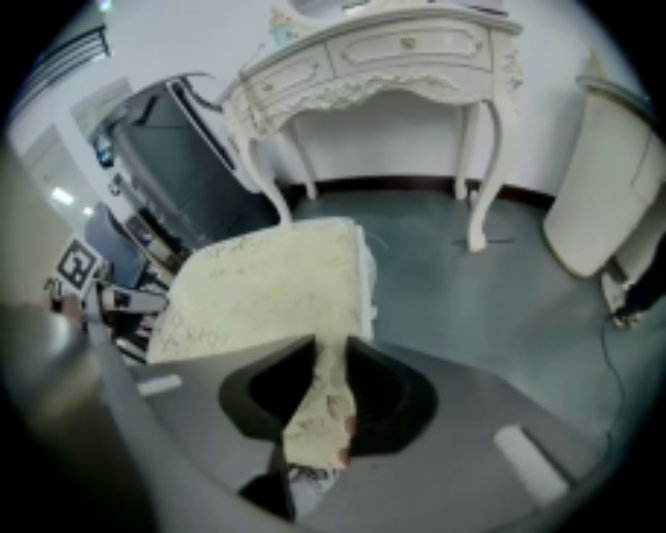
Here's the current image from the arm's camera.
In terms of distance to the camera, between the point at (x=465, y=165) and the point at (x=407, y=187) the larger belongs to the point at (x=407, y=187).
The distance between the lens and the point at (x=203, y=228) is 0.58 m.
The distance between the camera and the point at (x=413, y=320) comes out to 0.49 m.
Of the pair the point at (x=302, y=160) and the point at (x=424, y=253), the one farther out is the point at (x=302, y=160).
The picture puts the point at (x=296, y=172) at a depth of 1.02 m.
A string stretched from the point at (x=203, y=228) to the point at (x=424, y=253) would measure 0.97 m.
